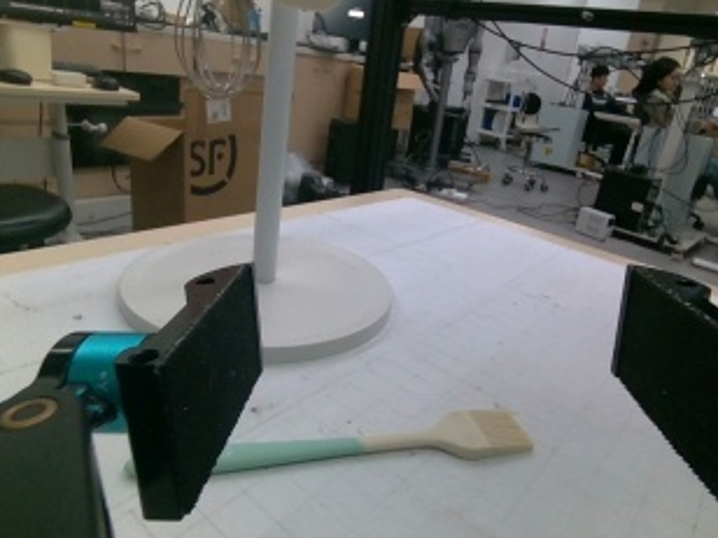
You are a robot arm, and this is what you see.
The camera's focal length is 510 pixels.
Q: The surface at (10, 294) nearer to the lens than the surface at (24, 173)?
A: yes
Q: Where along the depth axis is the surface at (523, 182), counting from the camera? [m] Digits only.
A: 3.984
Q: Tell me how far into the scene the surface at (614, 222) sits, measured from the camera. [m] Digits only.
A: 2.998
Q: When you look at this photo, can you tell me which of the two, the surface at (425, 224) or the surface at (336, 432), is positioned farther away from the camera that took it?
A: surface at (425, 224)
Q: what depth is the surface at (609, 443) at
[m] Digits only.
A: 0.285
